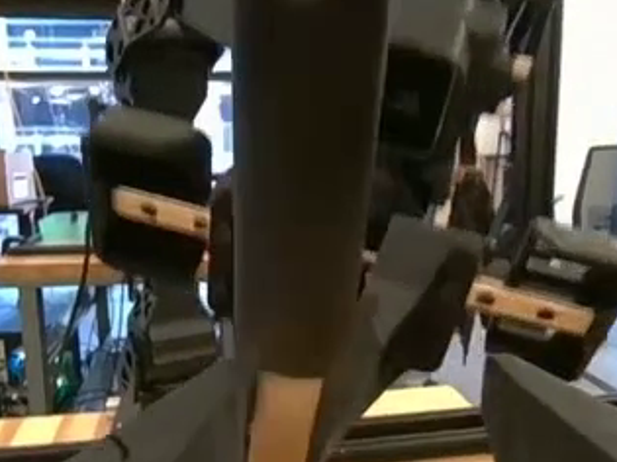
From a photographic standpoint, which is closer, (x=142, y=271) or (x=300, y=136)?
(x=300, y=136)

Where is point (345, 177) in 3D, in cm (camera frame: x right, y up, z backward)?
(0.7, 0.9, -11.4)

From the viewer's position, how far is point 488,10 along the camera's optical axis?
209 millimetres

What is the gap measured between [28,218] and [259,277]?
143.15 inches

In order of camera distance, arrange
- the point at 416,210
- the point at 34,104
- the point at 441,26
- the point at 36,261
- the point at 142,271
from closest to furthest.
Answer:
the point at 441,26 < the point at 416,210 < the point at 142,271 < the point at 36,261 < the point at 34,104

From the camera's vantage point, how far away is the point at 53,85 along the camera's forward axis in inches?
165.55

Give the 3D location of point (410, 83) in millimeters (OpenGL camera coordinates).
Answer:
(31, 45, -197)

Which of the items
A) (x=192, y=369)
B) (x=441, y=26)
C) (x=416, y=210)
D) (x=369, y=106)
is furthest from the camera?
(x=192, y=369)

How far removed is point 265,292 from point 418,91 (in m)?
0.098

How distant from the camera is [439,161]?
0.219 m

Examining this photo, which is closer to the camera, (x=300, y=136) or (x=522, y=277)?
(x=300, y=136)

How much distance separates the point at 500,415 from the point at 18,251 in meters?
2.001

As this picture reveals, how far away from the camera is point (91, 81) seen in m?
4.237

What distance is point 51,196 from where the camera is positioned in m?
3.553

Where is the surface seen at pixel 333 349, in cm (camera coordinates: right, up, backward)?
(0.6, -2.6, -13.9)

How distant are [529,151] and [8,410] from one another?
85.85 inches

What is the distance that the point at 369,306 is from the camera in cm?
18.7

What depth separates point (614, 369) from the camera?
2.966 m

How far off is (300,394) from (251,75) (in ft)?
0.240

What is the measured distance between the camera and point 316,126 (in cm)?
10.9

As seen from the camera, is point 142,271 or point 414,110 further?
point 142,271

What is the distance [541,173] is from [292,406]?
0.528 meters

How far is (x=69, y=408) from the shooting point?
219.4 cm
